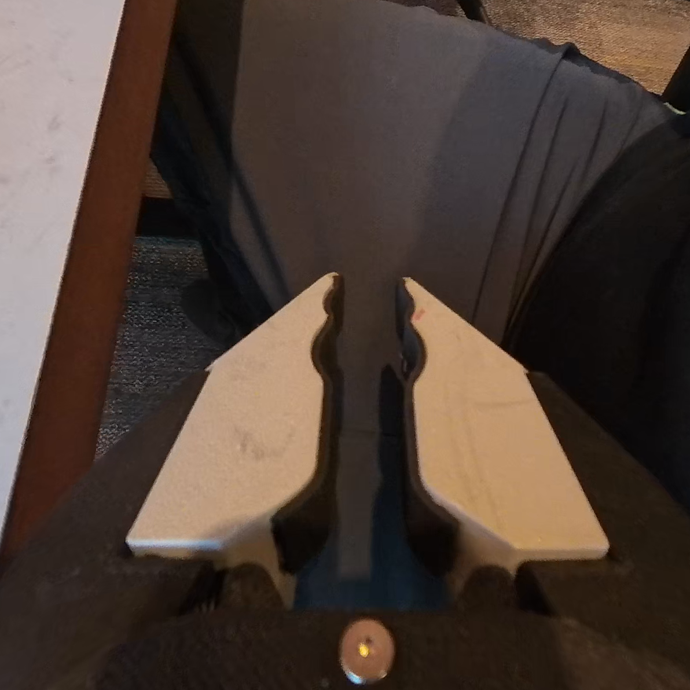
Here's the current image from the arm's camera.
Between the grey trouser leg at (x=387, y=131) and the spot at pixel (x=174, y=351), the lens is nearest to the grey trouser leg at (x=387, y=131).
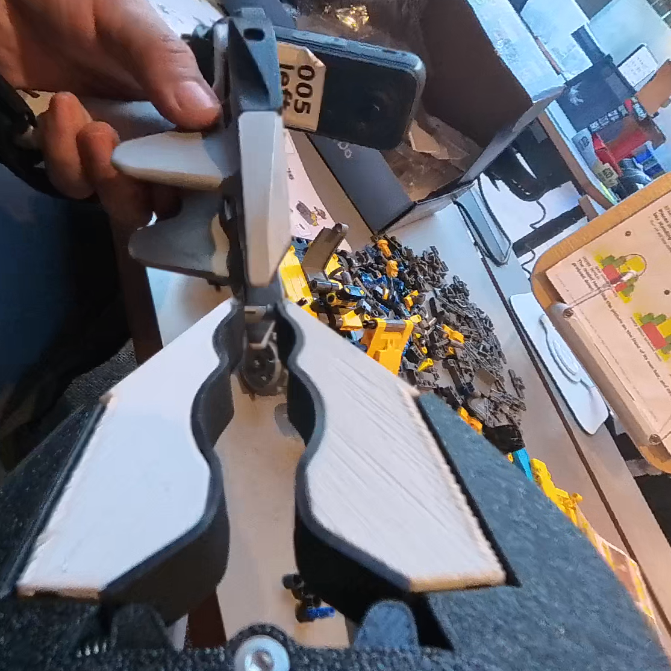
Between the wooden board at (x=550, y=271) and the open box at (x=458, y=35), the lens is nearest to the open box.
